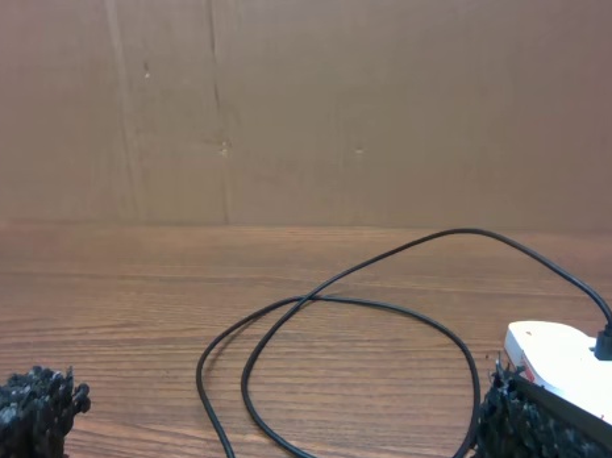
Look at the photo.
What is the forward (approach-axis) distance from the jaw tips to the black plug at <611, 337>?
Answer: about 15.2 centimetres
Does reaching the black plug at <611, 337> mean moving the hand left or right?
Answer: right
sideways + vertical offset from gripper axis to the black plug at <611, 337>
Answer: right: 21.3 centimetres, then down: 10.3 centimetres
